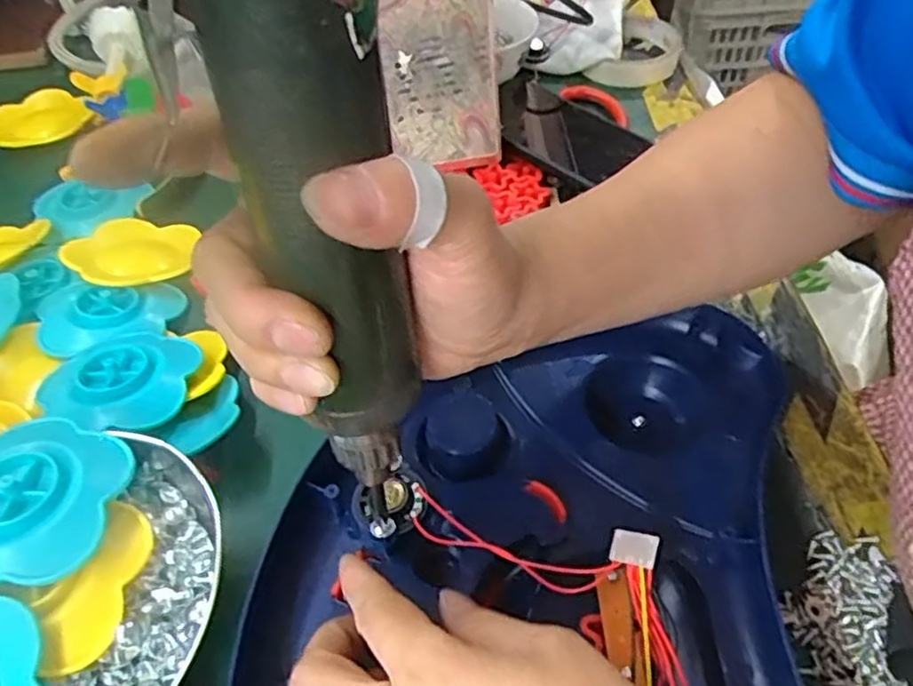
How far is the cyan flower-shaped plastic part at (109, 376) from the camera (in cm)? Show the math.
Edges: (40, 385), (187, 394)
Actual span: about 7.5 cm
Span in the image = sqrt((187 - 40)^2 + (394 - 385)^2) = 147 px
Focal length: about 710 px
Depth = focal length * actual span / span in the image = 710 * 7.5 / 147 = 36.2 cm
